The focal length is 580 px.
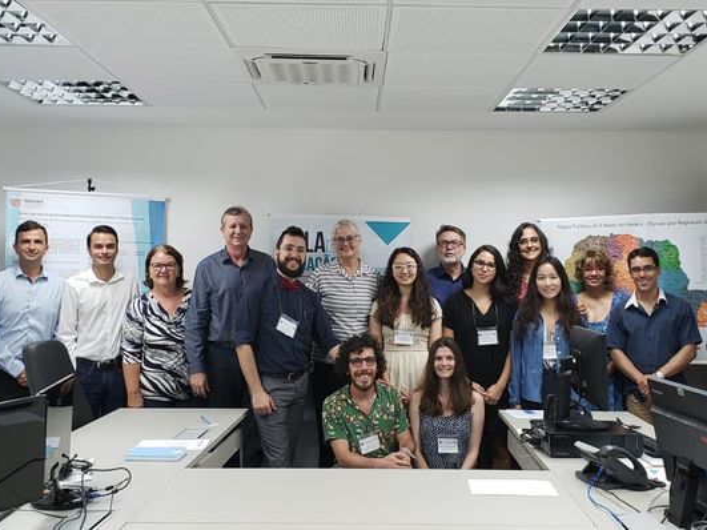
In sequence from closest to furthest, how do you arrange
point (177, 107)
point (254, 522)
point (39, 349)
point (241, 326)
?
point (254, 522)
point (39, 349)
point (241, 326)
point (177, 107)

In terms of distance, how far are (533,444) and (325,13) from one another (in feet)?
6.91

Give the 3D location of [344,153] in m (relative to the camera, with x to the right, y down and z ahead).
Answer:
(-0.08, -0.92, 4.77)

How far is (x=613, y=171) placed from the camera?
4.76 metres

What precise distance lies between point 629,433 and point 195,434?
192 centimetres

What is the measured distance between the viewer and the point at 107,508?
1.87 meters

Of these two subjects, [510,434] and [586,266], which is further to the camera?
[586,266]

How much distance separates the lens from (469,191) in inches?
187

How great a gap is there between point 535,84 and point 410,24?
1225 mm

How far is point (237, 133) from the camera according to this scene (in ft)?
15.6

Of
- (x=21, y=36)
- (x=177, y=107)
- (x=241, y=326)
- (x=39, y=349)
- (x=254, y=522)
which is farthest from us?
(x=177, y=107)

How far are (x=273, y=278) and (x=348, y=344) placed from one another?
783 millimetres

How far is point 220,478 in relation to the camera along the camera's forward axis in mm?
2117

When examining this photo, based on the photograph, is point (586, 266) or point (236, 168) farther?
point (236, 168)

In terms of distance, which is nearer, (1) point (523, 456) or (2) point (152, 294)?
(1) point (523, 456)

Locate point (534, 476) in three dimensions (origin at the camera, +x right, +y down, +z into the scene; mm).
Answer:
(689, 802, 2188)

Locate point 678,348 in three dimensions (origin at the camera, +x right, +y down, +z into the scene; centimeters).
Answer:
(207, 53, 365)

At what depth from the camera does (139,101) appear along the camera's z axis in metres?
4.02

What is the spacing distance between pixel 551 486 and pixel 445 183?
307 centimetres

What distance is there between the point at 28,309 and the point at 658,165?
4.82 metres

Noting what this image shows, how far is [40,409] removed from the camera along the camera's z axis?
1695 millimetres

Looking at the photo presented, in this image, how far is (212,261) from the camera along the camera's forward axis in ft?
12.1

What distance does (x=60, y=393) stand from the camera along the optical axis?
5.94 feet
